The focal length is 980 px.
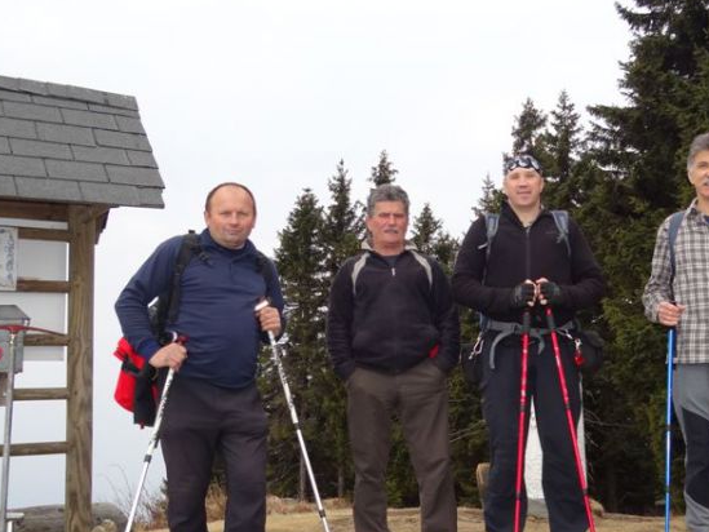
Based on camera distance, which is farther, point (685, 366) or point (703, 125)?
point (703, 125)

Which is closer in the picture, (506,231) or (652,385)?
(506,231)

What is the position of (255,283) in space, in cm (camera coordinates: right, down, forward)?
(-54, 10, 544)

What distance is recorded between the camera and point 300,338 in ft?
113

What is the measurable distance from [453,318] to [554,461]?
1080 mm

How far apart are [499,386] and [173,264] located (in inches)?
75.8

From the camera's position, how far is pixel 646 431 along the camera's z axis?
1845cm

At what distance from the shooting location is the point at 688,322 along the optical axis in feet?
17.5

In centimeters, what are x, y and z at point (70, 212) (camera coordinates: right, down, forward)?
(-233, -44, 831)

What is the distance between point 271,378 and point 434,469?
27878mm

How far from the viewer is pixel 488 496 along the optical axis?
558cm

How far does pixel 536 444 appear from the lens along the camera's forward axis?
427 inches

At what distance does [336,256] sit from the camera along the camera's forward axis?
35.4m

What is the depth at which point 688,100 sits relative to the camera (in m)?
20.1

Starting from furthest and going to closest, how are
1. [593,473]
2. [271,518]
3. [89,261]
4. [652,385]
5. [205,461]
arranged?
[593,473], [652,385], [271,518], [89,261], [205,461]

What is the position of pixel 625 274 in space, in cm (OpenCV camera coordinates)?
(561, 17, 1988)

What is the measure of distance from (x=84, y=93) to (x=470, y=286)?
4941 mm

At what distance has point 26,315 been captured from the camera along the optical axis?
26.3ft

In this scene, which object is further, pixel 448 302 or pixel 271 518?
pixel 271 518

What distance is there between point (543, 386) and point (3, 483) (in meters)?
4.53

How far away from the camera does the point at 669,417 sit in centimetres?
572

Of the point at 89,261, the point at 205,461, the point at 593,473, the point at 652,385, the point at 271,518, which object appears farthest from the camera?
the point at 593,473

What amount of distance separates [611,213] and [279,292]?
1701 centimetres
